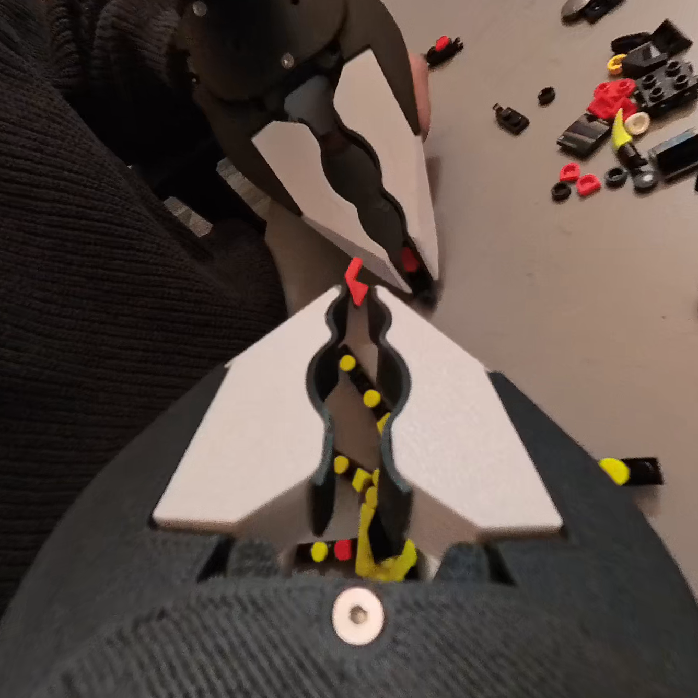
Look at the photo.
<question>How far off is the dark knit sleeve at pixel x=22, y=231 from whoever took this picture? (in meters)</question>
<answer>0.206 meters</answer>
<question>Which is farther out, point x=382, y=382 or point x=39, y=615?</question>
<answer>Point x=382, y=382</answer>
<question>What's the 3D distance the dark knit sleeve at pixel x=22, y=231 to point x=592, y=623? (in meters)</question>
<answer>0.259 meters</answer>
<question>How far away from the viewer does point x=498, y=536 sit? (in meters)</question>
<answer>0.064 meters</answer>
